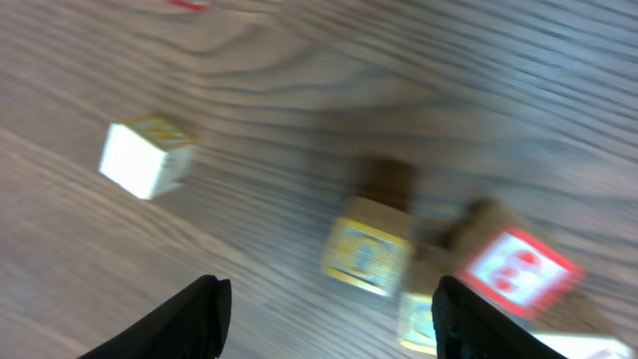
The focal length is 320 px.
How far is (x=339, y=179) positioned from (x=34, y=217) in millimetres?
238

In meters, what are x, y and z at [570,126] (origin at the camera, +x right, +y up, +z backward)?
(0.104, 0.022, -0.132)

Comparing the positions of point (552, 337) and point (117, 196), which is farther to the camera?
point (117, 196)

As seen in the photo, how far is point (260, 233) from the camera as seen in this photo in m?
0.189

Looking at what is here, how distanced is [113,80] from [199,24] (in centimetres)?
6.8

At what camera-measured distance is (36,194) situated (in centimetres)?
23.3

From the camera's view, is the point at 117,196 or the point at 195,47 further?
the point at 117,196

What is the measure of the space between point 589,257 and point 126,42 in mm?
258

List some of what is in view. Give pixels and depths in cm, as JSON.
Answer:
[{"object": "yellow cube", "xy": [368, 248], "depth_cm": 13.9}]

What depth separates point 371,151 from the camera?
0.158m

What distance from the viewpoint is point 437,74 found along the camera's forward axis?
141mm

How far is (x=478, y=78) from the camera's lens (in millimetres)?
137

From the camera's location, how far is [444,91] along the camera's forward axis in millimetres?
142

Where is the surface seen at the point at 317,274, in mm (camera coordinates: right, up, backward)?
(-1, -54, -186)

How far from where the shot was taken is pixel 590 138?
132 millimetres

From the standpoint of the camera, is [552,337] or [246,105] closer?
[552,337]

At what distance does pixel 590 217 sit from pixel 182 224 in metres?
0.214

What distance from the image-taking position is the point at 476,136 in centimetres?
14.3
